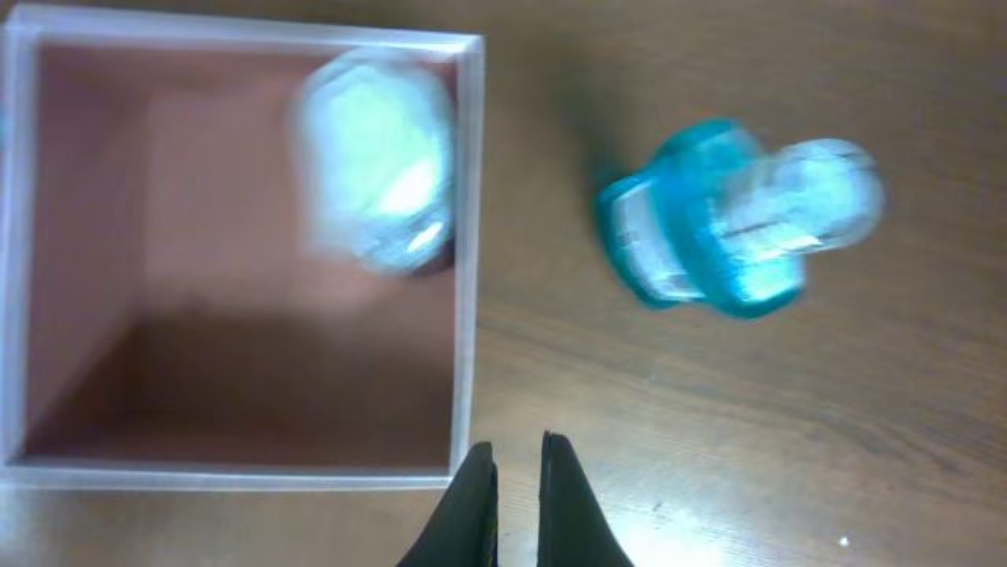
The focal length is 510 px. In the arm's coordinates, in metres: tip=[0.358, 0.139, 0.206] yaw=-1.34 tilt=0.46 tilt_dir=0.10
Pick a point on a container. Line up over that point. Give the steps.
Container: pixel (225, 364)
Where the gripper would land: (476, 350)
Error right in the image ≈ -0.148 m
Error up in the image ≈ -0.009 m
Image right, in the arm's axes = (cos(yaw), sin(yaw)) = (cos(-1.34), sin(-1.34)) = (0.229, -0.973)
Image up, in the arm's axes = (-sin(yaw), cos(yaw)) = (0.973, 0.229)
Move = error right · image right + error up · image up = -0.148 · (0.229, -0.973) + (-0.009) · (0.973, 0.229) = (-0.043, 0.142) m
Goal = tip + move = (0.358, 0.139) + (-0.043, 0.142) = (0.315, 0.281) m
Distance to move = √((-0.043)² + 0.142²) = 0.148 m
Lined up before the move (within 0.02 m)? 0.148 ≥ 0.02, so no
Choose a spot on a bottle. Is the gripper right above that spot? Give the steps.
Bottle: pixel (715, 221)
Where the gripper would land: (476, 350)
Error right in the image ≈ 0.080 m
Error up in the image ≈ 0.059 m
Image right, in the arm's axes = (cos(yaw), sin(yaw)) = (cos(-1.34), sin(-1.34)) = (0.229, -0.973)
Image up, in the arm's axes = (-sin(yaw), cos(yaw)) = (0.973, 0.229)
Move = error right · image right + error up · image up = 0.080 · (0.229, -0.973) + 0.059 · (0.973, 0.229) = (0.076, -0.064) m
Goal = tip + move = (0.358, 0.139) + (0.076, -0.064) = (0.434, 0.075) m
Distance to move = √(0.076² + (-0.064)²) = 0.099 m
Lined up (within 0.02 m)? 0.099 ≥ 0.02, so no
